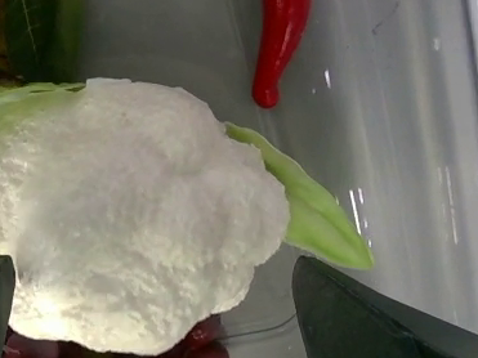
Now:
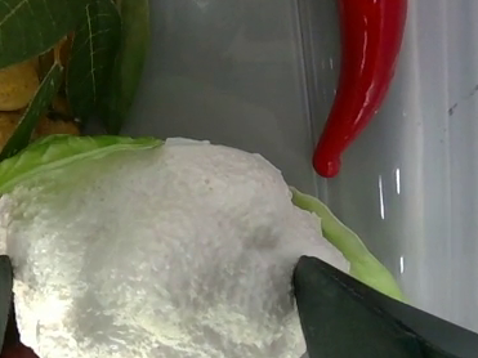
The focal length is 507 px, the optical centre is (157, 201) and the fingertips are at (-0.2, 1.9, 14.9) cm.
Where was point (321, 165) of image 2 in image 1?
[260, 96]
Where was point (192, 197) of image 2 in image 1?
[109, 130]
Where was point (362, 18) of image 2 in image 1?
out of view
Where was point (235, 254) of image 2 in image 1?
[152, 178]
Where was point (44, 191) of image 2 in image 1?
out of view
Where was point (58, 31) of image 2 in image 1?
out of view
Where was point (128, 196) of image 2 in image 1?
[49, 135]
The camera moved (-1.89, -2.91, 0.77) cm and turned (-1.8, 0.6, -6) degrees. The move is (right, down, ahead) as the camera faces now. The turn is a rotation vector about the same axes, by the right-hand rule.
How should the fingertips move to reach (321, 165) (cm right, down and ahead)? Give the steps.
In image 1: (260, 96)
Lens distortion: small
With the camera's turn undone = (260, 96) rotated by (1.8, -0.6, 6) degrees = (266, 91)
Parallax in y = 91 - 165 = -74 px
Pixels from centre = 91 - 201 = -110 px
Depth = (focal length * move down - pixels from centre * move ahead) / parallax = (507 * (-2.91) - (-110) * 0.77) / (-74) = (-1475.37 - (-84.7)) / (-74) = -1390.67 / (-74) = 18.8 cm
Right of the camera = (x - centre x) * depth / focal length = (321 - 157) * 18.8 / 507 = 6.1 cm
Down from the camera = (y - centre y) * depth / focal length = (165 - 201) * 18.8 / 507 = -1.3 cm
Offset = (right, down, depth) - fingertips = (6.1, -1.3, 18.8) - (-0.2, 1.9, 14.9) = (6.3, -3.2, 3.9) cm
If I closed now, would that point be between the fingertips? no
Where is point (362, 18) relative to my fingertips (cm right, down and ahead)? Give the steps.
In image 1: out of view, so can't triangulate
Depth: about 15.5 cm
Right of the camera: about 6.4 cm
Down from the camera: about -5.7 cm
Offset = (right, down, depth) - fingertips = (6.4, -5.7, 15.5) - (-0.2, 1.9, 14.9) = (6.6, -7.6, 0.6) cm
If I closed now, would that point be between the fingertips? no
